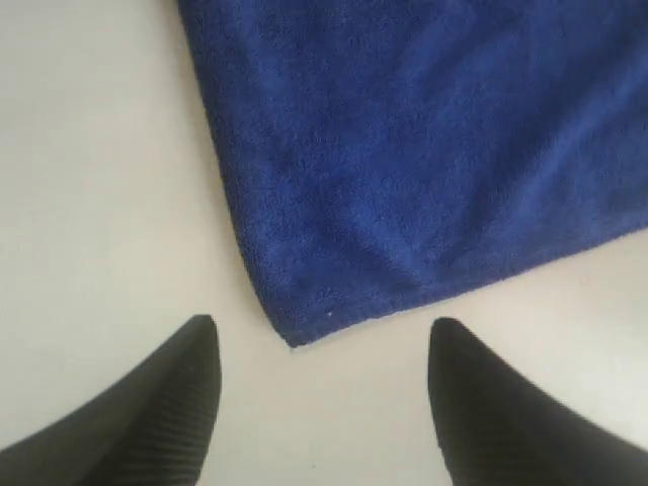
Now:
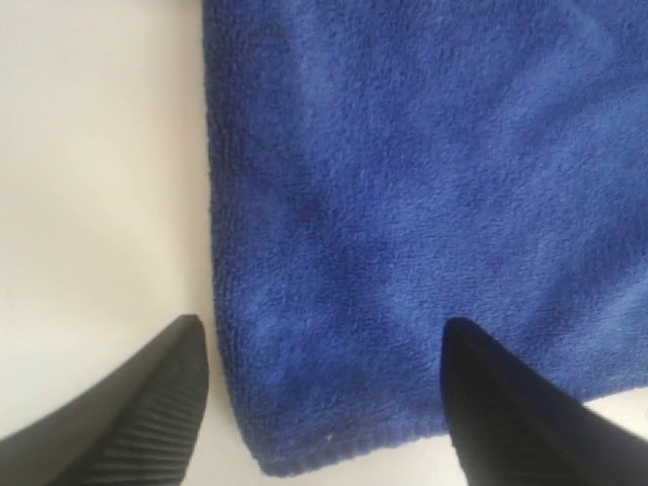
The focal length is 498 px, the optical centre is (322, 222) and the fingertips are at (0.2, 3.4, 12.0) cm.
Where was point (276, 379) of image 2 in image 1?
[287, 281]
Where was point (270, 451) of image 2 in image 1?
[291, 327]
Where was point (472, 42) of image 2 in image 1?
[370, 30]
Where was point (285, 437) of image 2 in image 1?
[299, 317]
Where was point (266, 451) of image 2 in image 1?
[288, 327]
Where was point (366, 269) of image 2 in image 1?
[333, 198]
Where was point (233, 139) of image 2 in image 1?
[225, 124]
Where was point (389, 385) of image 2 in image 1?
[366, 276]
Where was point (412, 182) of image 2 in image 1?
[352, 133]
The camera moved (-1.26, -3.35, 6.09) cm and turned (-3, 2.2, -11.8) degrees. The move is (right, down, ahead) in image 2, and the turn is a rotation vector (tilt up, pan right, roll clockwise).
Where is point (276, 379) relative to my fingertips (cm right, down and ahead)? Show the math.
In image 1: (287, 281)
Lens distortion: small
With the camera's turn undone = (287, 281) rotated by (3, -2.2, 11.8) degrees = (259, 245)
Shift in y = 245 - 379 = -134 px
Pixels from centre = 245 - 222 = 23 px
Depth = (focal length * move down - pixels from centre * move ahead) / shift = (498 * (-3.35) - 23 * 6.09) / (-134) = (-1668.3 - 140.07) / (-134) = -1808.37 / (-134) = 13.5 cm
Right of the camera = (x - centre x) * depth / focal length = (276 - 322) * 13.5 / 498 = -1.2 cm
Down from the camera = (y - centre y) * depth / focal length = (379 - 222) * 13.5 / 498 = 4.3 cm
From the fingertips = (right, down, depth) - fingertips = (-1.2, 4.3, 13.5) - (0.2, 3.4, 12.0) = (-1.4, 0.9, 1.5) cm
Between the fingers? maybe
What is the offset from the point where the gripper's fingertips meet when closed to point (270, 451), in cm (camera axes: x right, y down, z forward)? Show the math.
In image 1: (291, 327)
Lens distortion: small
With the camera's turn undone = (291, 327) rotated by (3, -2.2, 11.8) degrees = (254, 290)
Shift in y = 290 - 451 = -161 px
Pixels from centre = 290 - 222 = 68 px
Depth = (focal length * move down - pixels from centre * move ahead) / shift = (498 * (-3.35) - 68 * 6.09) / (-161) = (-1668.3 - 414.12) / (-161) = -2082.42 / (-161) = 12.9 cm
Right of the camera = (x - centre x) * depth / focal length = (270 - 322) * 12.9 / 498 = -1.3 cm
Down from the camera = (y - centre y) * depth / focal length = (451 - 222) * 12.9 / 498 = 5.9 cm
From the fingertips = (right, down, depth) - fingertips = (-1.3, 5.9, 12.9) - (0.2, 3.4, 12.0) = (-1.5, 2.5, 0.9) cm
Between the fingers? no
